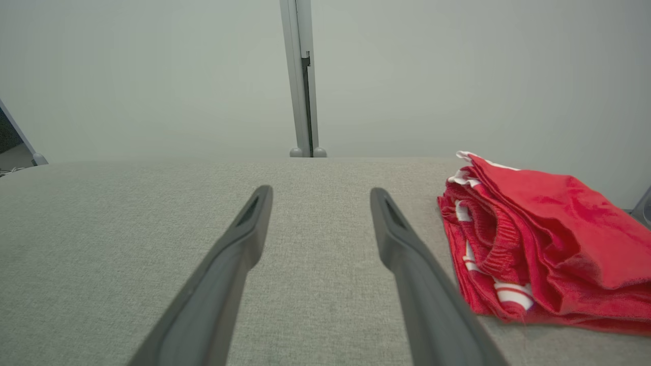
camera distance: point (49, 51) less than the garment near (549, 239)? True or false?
false
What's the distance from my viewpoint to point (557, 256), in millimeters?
169 mm
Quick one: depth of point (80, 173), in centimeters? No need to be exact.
44 cm
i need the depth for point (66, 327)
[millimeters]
198 mm
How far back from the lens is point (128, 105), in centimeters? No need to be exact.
72 cm
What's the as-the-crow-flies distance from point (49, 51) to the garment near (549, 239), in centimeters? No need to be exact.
113 cm
